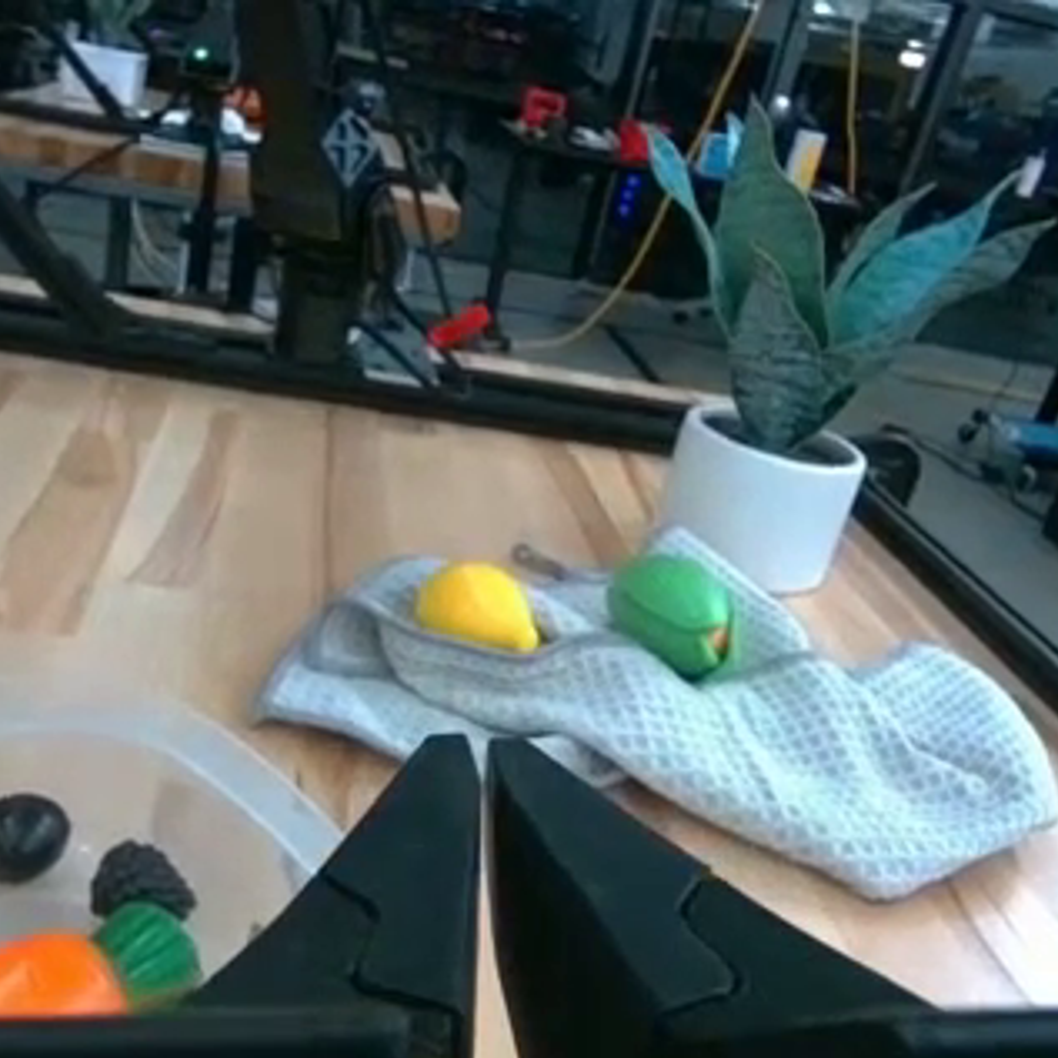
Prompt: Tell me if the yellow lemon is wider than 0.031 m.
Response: Yes

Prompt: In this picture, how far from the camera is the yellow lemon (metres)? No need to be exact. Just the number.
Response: 0.42

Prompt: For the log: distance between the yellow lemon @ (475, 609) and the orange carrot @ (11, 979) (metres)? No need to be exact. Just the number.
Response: 0.25

